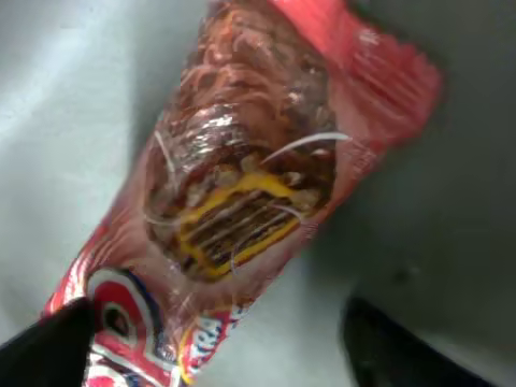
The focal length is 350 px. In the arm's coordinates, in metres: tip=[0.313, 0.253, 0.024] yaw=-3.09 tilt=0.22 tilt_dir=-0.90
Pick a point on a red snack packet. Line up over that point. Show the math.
Red snack packet: pixel (237, 204)
Spot straight below the gripper: (213, 317)
Gap right in the image ≈ 0.006 m
Gap up in the image ≈ 0.038 m
Image right, in the arm's axes = (cos(yaw), sin(yaw)) = (cos(-3.09), sin(-3.09)) = (-0.999, -0.052)
Image up, in the arm's axes = (-sin(yaw), cos(yaw)) = (0.052, -0.999)
Move = gap right · image right + gap up · image up = 0.006 · (-0.999, -0.052) + 0.038 · (0.052, -0.999) = (-0.004, -0.038) m
Target = tip + move = (0.313, 0.253) + (-0.004, -0.038) = (0.309, 0.215) m
Distance to move = √((-0.004)² + (-0.038)²) = 0.038 m
Lined up before the move (within 0.02 m)? 0.038 ≥ 0.02, so no
